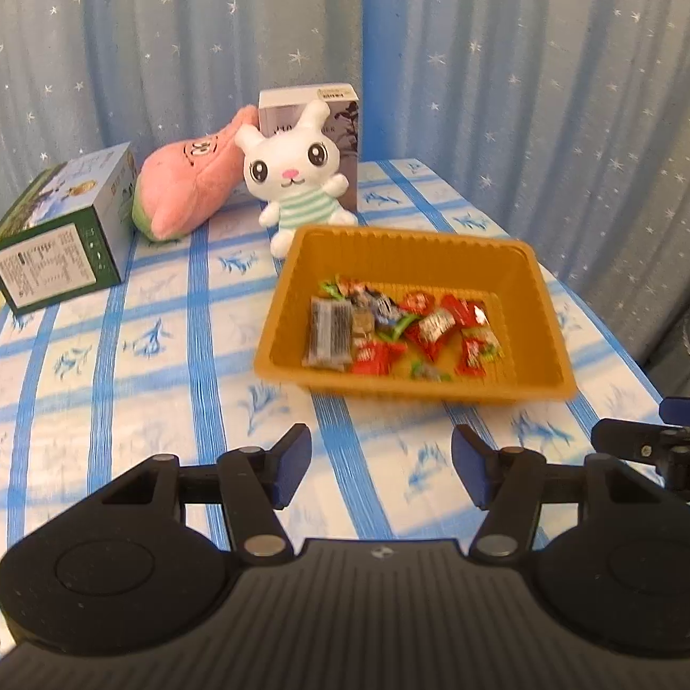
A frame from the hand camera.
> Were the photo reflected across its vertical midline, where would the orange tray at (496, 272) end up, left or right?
left
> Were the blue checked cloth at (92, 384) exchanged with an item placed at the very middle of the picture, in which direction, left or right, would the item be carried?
left
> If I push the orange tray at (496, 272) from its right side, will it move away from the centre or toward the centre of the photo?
toward the centre
